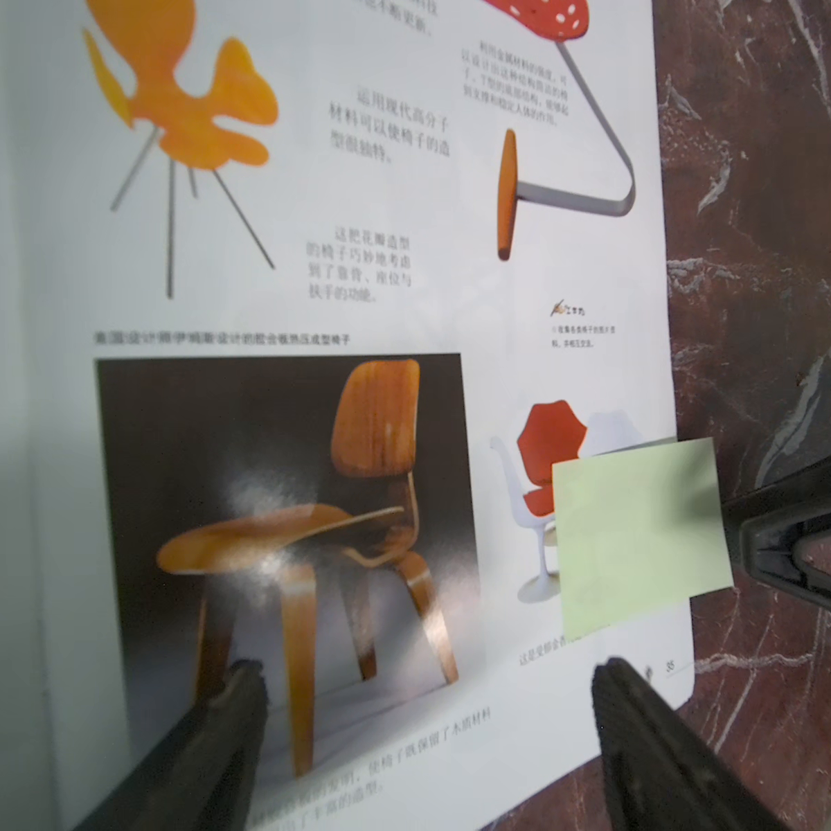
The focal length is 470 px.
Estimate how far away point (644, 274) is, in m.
0.166
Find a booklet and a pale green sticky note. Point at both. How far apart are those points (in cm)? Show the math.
Booklet: at (218, 301), depth ≈ 9.5 cm
Pale green sticky note: at (643, 549), depth ≈ 16.1 cm
Gap in the image plane ≈ 13.5 cm
Depth gap = 16.1 − 9.5 = 6.6 cm
Straight-line distance = √(gap in the image plane² + depth gap²) = √(13.5² + 6.6²) = 15.0 cm
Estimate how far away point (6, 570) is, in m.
0.079
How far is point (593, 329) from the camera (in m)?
0.152
